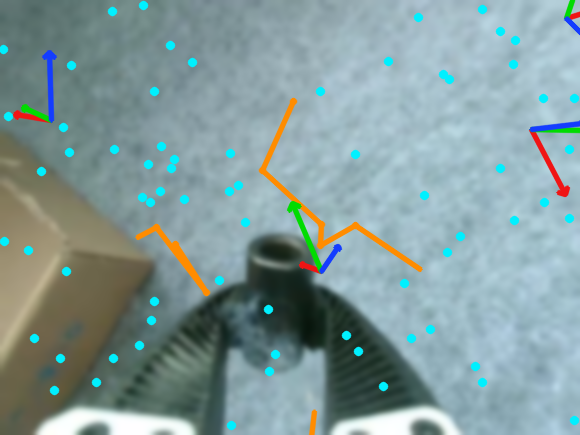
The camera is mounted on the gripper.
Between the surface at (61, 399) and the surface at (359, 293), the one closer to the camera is the surface at (359, 293).
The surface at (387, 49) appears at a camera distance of one hundred seventy-eight millimetres.
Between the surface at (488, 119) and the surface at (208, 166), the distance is one hundred twenty-six millimetres.
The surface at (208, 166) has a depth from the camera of two hundred one millimetres.
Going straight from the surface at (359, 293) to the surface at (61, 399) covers one hundred sixty-three millimetres.
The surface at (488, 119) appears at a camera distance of one hundred fifty-eight millimetres.
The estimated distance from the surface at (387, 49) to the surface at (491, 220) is eighty-five millimetres.
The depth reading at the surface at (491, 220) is one hundred fifty-two millimetres.
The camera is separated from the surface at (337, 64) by one hundred eighty-five millimetres.
